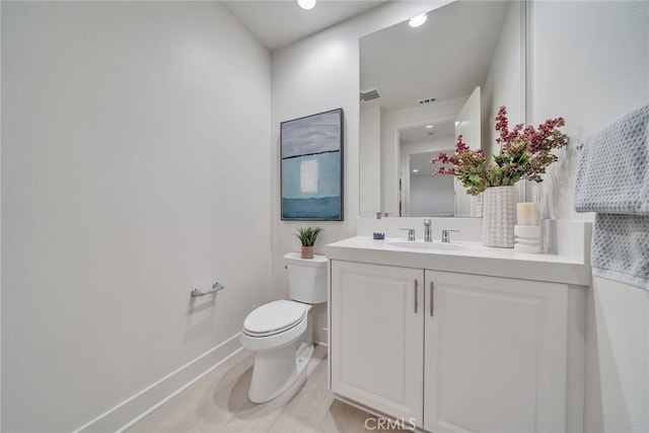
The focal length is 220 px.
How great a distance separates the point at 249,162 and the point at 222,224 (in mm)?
547

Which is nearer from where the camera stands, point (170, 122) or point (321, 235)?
point (170, 122)

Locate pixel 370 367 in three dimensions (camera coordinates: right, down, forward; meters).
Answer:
(0.22, 0.71, 1.02)

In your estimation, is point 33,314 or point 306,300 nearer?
point 33,314

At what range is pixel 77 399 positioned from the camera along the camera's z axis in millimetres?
910

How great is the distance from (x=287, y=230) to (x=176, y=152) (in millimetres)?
962

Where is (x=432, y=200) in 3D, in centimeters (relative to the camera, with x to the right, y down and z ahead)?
(70, -11, 142)

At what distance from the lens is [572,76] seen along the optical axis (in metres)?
0.81

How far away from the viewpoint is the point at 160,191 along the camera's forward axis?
1.20 meters

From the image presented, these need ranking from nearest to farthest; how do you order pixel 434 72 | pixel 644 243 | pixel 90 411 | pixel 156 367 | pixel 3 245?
1. pixel 644 243
2. pixel 3 245
3. pixel 90 411
4. pixel 156 367
5. pixel 434 72

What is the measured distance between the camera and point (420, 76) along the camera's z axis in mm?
1431

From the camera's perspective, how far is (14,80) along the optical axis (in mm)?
770

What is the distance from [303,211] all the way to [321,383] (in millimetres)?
1174

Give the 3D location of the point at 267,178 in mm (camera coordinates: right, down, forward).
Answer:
(-508, -332, 1928)

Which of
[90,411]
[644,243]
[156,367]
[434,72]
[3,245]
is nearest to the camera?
[644,243]

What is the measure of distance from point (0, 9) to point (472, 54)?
2.07 meters

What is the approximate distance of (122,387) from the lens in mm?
1041

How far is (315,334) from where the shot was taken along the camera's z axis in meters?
1.75

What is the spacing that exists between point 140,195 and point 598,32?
6.25 feet

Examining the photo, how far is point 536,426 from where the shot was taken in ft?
2.49

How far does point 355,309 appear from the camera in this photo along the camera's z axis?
104 cm

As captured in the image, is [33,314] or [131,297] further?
[131,297]

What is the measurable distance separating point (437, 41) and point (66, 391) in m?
2.59
